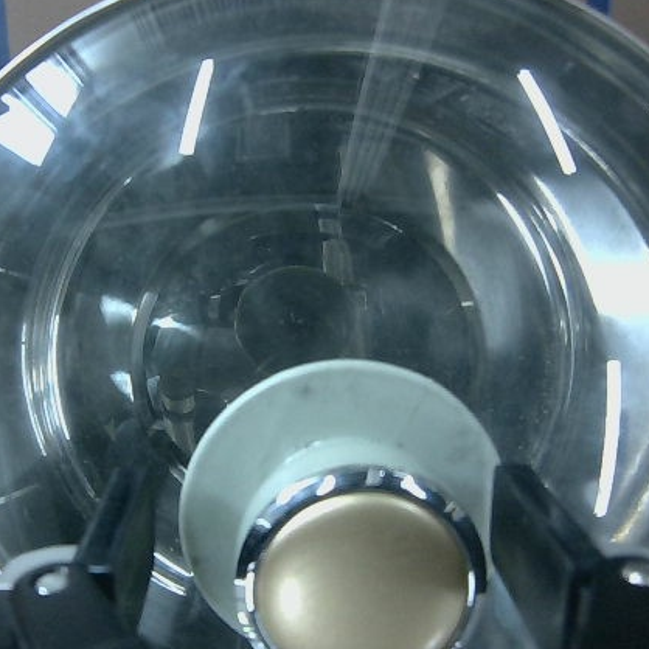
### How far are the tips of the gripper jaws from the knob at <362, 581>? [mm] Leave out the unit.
37

